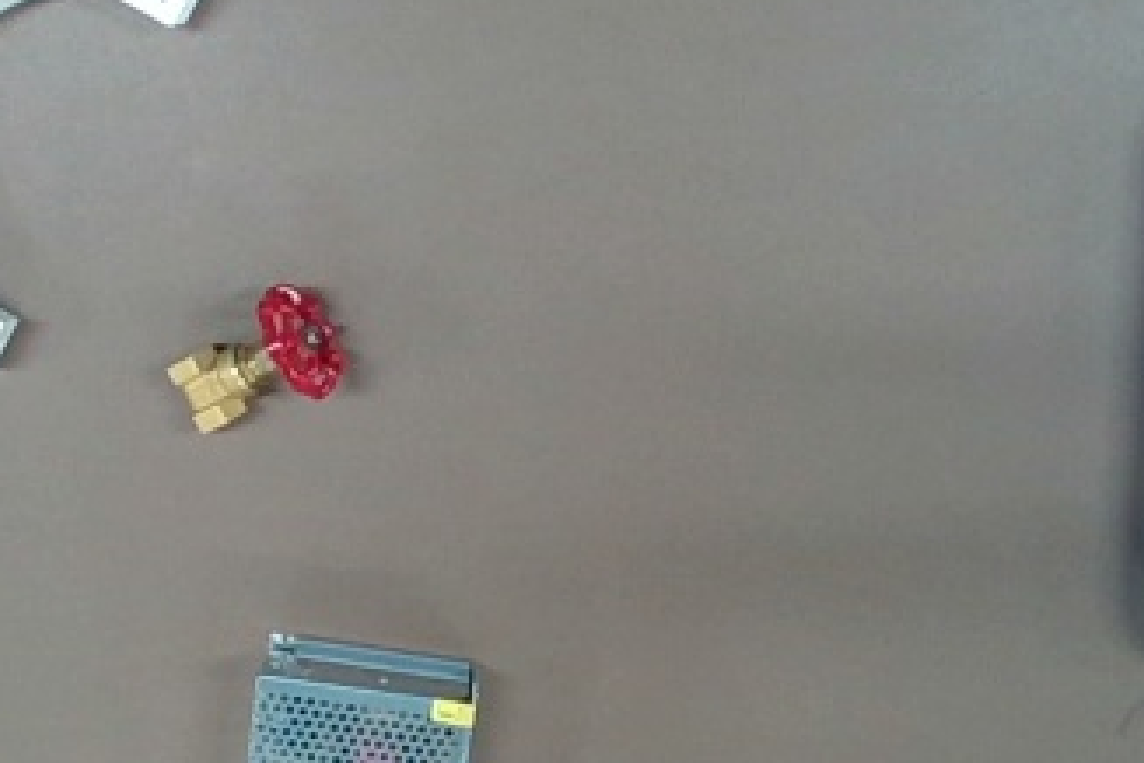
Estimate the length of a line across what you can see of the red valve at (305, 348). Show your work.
True size ≈ 5.0 cm
Endpoints: (277, 283), (324, 393)
Size in the image = sqrt((324 - 277)^2 + (393 - 283)^2) = 120 px
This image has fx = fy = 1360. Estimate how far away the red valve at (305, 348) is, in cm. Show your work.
Distance = focal length * true size / size in the image = 1360 * 5.0 / 120 = 56.7 cm
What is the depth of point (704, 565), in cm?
62.4
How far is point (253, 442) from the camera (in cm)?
62.4
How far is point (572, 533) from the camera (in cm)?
62.5
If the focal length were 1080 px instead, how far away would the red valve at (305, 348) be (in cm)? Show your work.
Distance = focal length * true size / size in the image = 1080 * 5.0 / 120 = 45.0 cm
